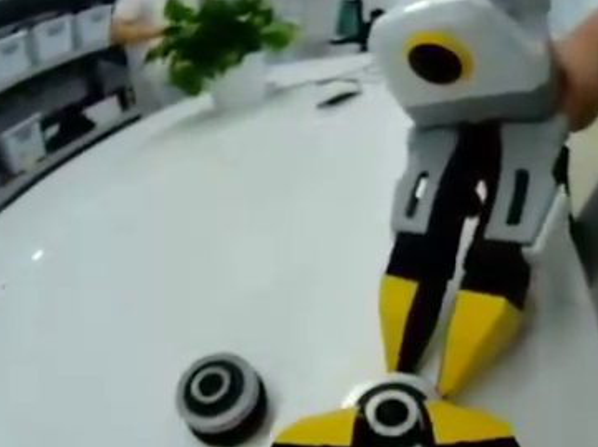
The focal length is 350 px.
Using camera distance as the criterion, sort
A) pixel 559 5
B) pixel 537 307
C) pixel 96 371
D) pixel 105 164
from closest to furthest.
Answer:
1. pixel 537 307
2. pixel 96 371
3. pixel 105 164
4. pixel 559 5

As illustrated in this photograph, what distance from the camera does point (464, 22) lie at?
0.098 metres

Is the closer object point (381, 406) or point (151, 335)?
point (381, 406)

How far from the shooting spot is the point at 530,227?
0.374 feet

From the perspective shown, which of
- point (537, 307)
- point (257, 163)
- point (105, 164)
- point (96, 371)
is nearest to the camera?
point (537, 307)

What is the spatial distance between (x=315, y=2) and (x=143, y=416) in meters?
5.573

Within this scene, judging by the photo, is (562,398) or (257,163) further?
(257,163)

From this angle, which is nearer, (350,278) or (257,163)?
(350,278)

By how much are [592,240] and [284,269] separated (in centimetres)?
22.6

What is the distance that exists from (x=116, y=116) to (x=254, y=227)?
2517mm

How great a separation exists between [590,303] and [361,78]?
0.844m

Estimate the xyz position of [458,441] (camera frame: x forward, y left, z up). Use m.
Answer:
(0.073, -0.039, -0.058)

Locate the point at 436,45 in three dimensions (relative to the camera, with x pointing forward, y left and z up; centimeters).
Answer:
(11.1, -4.7, 6.7)

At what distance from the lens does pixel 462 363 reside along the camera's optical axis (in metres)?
0.119

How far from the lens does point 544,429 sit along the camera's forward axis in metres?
0.099

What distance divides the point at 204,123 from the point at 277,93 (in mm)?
235

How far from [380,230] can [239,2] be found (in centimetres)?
69.3

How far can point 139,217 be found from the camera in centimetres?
38.0

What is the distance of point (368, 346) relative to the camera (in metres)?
0.166

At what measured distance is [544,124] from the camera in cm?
11.8

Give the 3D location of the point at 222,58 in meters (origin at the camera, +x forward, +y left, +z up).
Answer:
(0.706, 0.184, 0.357)

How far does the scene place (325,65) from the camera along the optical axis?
1315mm

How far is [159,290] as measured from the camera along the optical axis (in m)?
0.249
